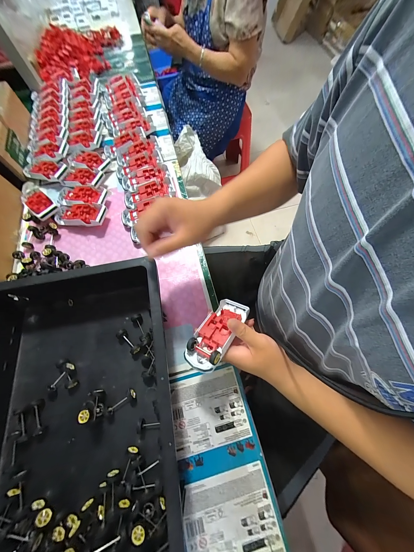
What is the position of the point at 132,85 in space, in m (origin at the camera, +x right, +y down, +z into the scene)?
(-0.251, -0.647, 0.646)

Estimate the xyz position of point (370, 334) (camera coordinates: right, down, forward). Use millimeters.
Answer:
(168, 60, 195)

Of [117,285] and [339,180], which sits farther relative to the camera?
[117,285]

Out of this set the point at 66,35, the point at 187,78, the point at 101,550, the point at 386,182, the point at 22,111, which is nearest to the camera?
the point at 386,182

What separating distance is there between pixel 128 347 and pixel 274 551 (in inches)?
14.35

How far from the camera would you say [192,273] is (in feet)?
1.408

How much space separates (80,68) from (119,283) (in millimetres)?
867

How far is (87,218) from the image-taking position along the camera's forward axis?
45.2cm

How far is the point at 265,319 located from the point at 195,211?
0.869ft

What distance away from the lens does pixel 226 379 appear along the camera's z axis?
34.9 cm

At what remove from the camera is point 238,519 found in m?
0.278

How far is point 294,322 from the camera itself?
0.315 metres

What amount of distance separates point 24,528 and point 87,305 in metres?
0.323

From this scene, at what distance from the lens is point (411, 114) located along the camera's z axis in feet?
0.485

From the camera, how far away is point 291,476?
384 mm

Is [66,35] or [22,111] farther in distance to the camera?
[66,35]

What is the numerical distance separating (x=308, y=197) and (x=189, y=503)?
1.557 ft

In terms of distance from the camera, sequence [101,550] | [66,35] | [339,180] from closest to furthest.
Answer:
[339,180] → [101,550] → [66,35]

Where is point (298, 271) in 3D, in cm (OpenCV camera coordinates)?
(13.5, -0.7, 28.3)

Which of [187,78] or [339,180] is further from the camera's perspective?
[187,78]

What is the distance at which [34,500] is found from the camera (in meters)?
0.281

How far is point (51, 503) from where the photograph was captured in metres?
0.282

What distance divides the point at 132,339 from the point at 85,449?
17.8 cm
